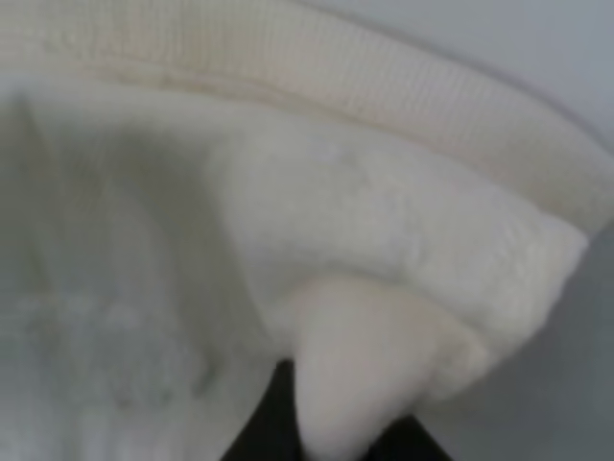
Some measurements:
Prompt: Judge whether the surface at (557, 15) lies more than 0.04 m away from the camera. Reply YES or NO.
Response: YES

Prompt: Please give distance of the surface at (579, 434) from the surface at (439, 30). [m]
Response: 0.094 m

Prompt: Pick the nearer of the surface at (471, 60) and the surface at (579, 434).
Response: the surface at (471, 60)

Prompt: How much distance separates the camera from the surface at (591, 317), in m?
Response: 0.121 m

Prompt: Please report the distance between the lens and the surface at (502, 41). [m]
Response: 0.104 m

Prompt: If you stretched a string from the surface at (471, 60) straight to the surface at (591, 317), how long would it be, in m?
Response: 0.058 m

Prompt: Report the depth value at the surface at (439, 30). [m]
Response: 0.106 m

